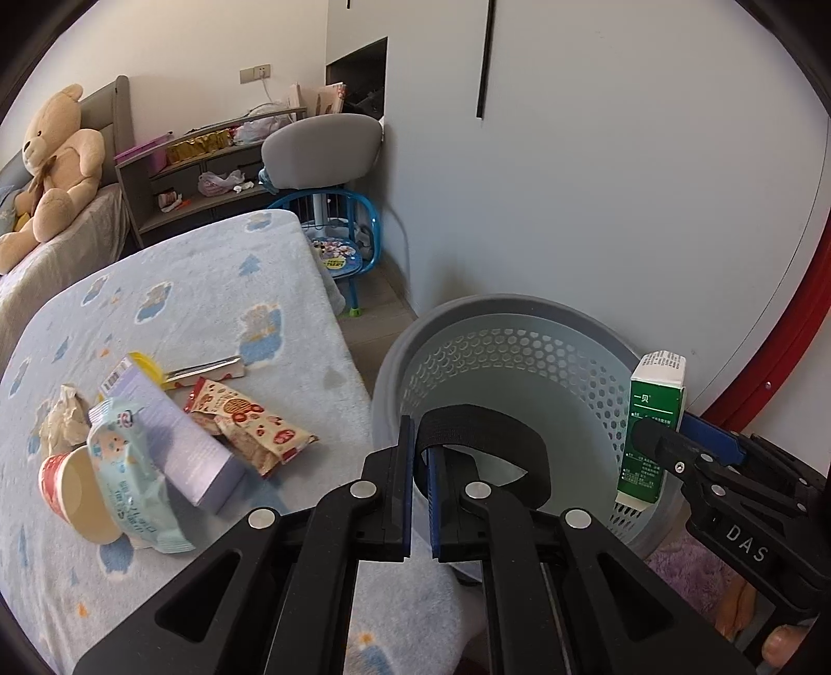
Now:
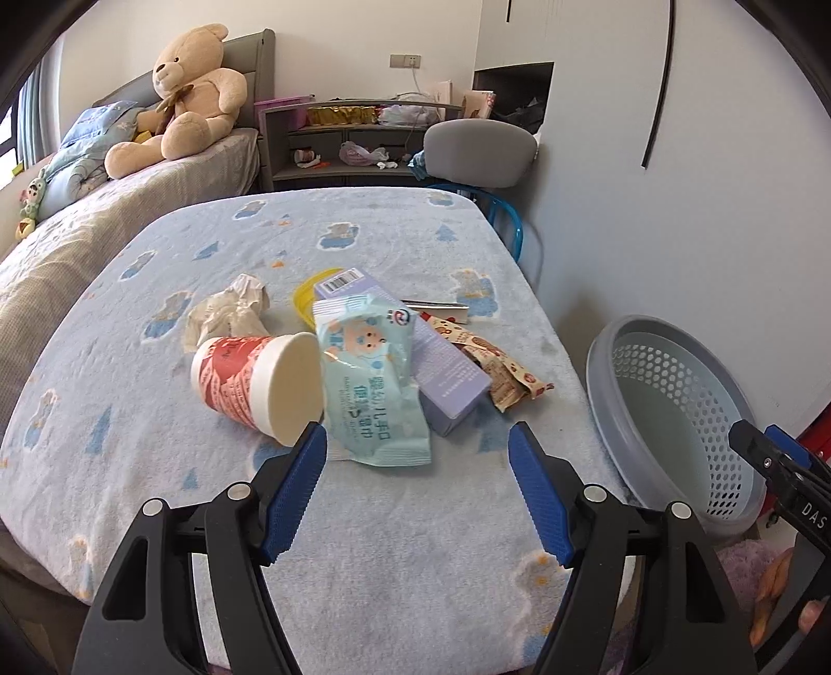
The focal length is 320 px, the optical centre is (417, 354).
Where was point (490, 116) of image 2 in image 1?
[341, 108]
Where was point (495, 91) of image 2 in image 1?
[345, 81]
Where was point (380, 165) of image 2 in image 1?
[237, 189]
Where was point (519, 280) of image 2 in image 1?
[314, 298]
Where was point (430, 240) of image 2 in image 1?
[231, 279]
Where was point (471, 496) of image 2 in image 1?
hidden
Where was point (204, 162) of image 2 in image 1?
[72, 236]
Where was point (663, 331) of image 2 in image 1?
[506, 307]
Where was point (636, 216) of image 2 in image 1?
[482, 173]
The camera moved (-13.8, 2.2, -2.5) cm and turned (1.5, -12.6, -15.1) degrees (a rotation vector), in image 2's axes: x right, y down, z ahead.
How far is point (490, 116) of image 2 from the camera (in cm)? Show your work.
Match in image 1: (341, 108)
Lens distortion: too large to triangulate
Estimated depth ≈ 123.3 cm
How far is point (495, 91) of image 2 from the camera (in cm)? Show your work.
Match in image 1: (345, 81)
Lens distortion: too large to triangulate
Estimated depth ≈ 123.8 cm
